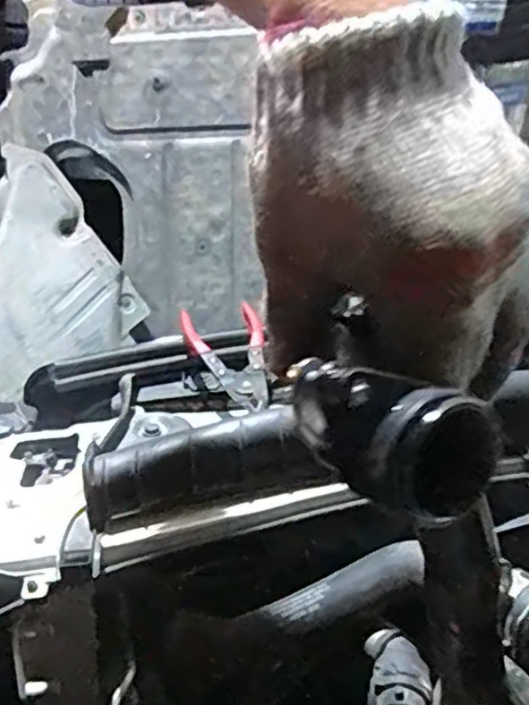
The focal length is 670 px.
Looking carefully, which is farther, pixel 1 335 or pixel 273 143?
pixel 1 335

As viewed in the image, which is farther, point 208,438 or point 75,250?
point 75,250

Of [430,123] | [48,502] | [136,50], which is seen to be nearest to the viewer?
[430,123]

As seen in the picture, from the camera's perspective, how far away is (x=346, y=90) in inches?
8.57

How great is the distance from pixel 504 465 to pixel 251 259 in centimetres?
96.2

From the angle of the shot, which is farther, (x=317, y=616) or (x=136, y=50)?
(x=136, y=50)

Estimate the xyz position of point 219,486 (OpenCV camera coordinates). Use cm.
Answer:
(-3.3, 9.9, 48.4)

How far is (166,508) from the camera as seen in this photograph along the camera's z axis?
1.536ft

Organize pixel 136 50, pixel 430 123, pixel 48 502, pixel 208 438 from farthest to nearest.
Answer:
pixel 136 50 → pixel 48 502 → pixel 208 438 → pixel 430 123

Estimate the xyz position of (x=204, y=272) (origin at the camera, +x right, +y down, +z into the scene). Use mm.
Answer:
(-129, -165, 1431)

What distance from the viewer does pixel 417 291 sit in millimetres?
226

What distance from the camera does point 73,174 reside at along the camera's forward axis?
54.41 inches

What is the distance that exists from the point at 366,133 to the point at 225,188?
4.074ft

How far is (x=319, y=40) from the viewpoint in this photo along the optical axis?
218mm

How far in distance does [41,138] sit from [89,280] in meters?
0.292

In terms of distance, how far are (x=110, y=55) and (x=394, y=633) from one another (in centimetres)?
120.2

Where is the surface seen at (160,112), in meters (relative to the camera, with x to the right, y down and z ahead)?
(-0.211, -0.475, 1.378)

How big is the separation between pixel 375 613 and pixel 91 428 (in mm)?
318

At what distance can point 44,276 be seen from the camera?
4.349ft

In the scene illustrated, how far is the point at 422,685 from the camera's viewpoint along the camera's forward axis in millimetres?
411

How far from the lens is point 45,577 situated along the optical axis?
0.429 metres

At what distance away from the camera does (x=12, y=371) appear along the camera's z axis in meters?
1.323

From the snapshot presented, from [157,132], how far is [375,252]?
125.5 centimetres
